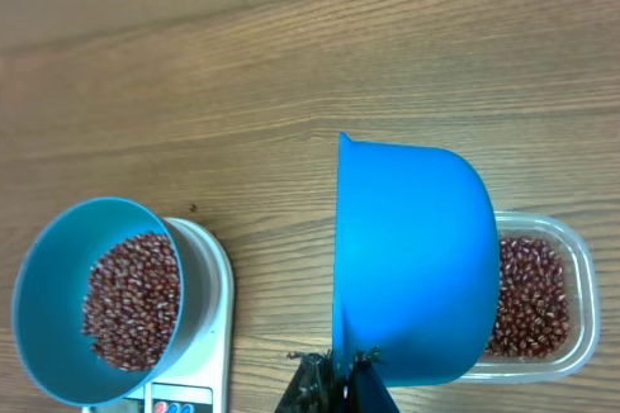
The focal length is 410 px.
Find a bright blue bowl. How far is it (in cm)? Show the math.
Pixel: (74, 375)
Edge pixels: (29, 374), (174, 229)
Apparent size = √((174 - 29)² + (374 - 229)²) = 205 px
True size ≈ 17.0 cm
Distance from the camera = focal length · true size / apparent size = 410 · 17.0 / 205 = 34.0 cm
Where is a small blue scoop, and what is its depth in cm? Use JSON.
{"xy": [415, 309], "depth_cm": 10.2}
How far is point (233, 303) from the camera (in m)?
0.411
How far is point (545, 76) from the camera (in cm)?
38.1
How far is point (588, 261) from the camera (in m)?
0.278
